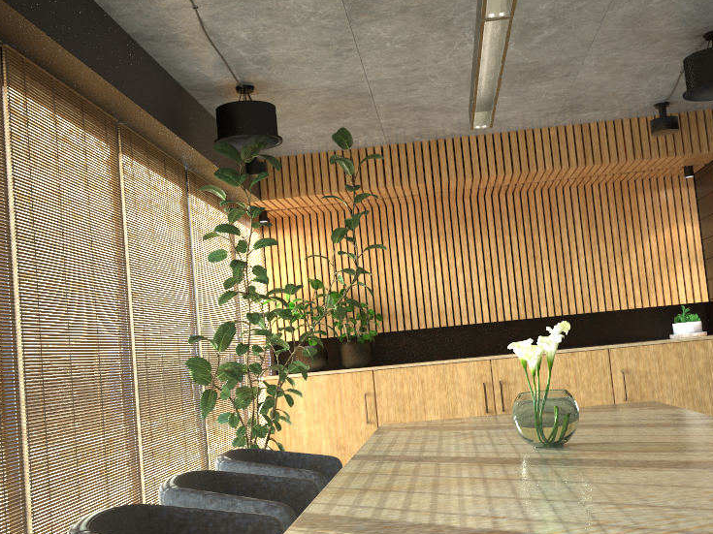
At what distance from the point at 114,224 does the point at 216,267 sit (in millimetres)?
2358

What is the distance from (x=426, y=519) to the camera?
94.2 inches

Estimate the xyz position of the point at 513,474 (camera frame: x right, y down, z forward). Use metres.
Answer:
(0.56, 0.75, 3.06)

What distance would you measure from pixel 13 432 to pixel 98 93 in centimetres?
208

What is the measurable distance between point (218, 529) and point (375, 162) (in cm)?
612

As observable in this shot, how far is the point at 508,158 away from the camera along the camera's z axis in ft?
28.1

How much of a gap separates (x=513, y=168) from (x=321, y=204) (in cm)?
210

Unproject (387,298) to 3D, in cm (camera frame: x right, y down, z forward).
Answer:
(36, 36, 991)

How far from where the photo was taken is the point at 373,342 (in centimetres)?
987

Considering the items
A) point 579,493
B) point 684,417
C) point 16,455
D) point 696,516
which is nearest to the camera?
point 696,516

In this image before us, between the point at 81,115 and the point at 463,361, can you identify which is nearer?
the point at 81,115

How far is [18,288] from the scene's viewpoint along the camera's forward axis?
4148 mm

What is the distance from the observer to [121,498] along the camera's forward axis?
5098mm

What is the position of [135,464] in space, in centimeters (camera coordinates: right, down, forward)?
(-137, 123, 536)

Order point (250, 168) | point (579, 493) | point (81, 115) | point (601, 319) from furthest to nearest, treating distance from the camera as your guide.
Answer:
point (601, 319) > point (250, 168) > point (81, 115) > point (579, 493)

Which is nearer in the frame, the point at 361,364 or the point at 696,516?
the point at 696,516

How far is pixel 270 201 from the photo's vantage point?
893 centimetres

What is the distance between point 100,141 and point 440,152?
161 inches

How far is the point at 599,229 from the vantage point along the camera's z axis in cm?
952

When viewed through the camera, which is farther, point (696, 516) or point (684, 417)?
point (684, 417)

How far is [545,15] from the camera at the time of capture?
5.60m

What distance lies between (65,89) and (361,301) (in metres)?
5.29

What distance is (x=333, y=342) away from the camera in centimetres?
993
